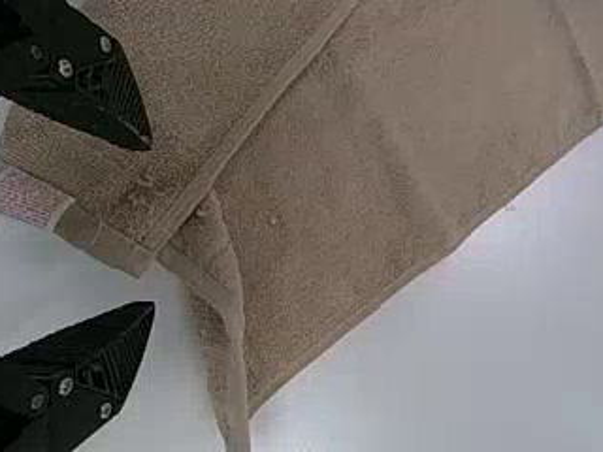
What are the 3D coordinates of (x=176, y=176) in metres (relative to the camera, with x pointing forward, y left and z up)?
(0.221, 0.068, 0.027)

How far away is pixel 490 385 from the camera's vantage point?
0.313 metres

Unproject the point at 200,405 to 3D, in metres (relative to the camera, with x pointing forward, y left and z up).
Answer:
(0.234, 0.058, -0.103)

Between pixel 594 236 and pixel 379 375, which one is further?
pixel 594 236

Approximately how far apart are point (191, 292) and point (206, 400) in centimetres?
6.4

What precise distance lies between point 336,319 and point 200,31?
189 mm

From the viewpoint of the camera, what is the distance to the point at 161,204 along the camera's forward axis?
213 mm

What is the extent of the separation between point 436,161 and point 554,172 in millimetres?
121

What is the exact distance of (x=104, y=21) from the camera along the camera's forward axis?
210 mm

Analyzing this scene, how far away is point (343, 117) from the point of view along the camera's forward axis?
260 millimetres

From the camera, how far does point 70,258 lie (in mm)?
208

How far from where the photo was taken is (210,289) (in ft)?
0.711

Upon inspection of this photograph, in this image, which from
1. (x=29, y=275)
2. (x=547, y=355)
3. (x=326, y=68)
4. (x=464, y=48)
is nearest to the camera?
(x=29, y=275)

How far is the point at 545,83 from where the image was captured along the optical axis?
322 mm

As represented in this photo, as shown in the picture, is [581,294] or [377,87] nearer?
[377,87]

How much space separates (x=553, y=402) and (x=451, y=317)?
0.137 metres

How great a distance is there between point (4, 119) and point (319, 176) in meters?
0.166

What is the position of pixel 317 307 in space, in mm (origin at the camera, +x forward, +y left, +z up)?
(256, -10, -51)

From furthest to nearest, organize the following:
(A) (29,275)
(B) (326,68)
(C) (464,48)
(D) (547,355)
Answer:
(D) (547,355), (C) (464,48), (B) (326,68), (A) (29,275)

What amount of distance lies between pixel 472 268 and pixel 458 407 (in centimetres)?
10.4

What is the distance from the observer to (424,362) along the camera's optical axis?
0.290m

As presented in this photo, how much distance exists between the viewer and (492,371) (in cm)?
31.3

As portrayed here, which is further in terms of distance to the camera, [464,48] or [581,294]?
[581,294]
